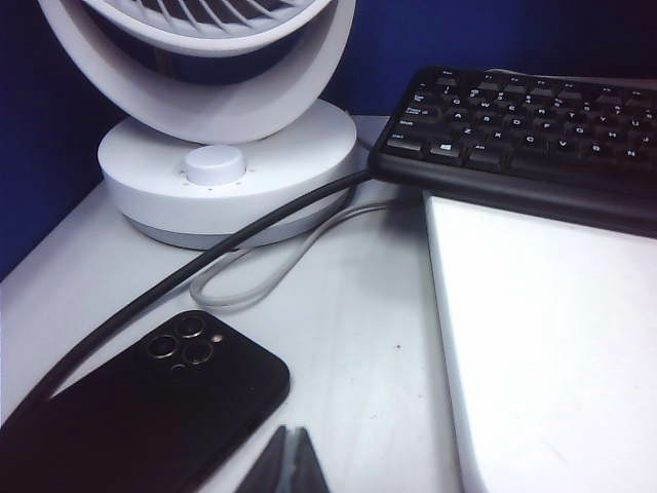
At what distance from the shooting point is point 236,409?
0.216 meters

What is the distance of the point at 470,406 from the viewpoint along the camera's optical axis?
0.172 m

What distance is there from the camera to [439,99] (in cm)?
33.2

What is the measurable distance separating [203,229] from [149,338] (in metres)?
0.092

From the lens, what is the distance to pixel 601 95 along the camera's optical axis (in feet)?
1.063

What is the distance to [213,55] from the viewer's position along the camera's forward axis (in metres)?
0.264

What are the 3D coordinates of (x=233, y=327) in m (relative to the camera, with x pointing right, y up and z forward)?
(-0.061, -0.046, 0.273)

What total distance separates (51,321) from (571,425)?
278mm

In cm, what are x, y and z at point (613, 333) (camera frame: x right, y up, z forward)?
(11.7, -3.6, 19.9)

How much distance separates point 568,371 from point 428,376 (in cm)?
7.7

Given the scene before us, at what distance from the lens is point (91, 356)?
25.9cm

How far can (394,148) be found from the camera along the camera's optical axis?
0.965 ft

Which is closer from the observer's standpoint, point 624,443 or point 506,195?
point 624,443

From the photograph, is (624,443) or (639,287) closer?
(624,443)

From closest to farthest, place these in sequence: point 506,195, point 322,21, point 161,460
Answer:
1. point 161,460
2. point 506,195
3. point 322,21

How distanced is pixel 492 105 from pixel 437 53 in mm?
198

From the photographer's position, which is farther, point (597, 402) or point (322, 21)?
point (322, 21)

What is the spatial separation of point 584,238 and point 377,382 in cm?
13.5

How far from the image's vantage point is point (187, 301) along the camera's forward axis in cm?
29.1

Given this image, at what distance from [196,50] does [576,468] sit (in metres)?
0.261

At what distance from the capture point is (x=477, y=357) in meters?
0.189

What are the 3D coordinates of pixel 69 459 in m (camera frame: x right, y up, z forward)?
(-0.112, -0.088, 0.195)

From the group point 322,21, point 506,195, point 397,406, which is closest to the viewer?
point 397,406
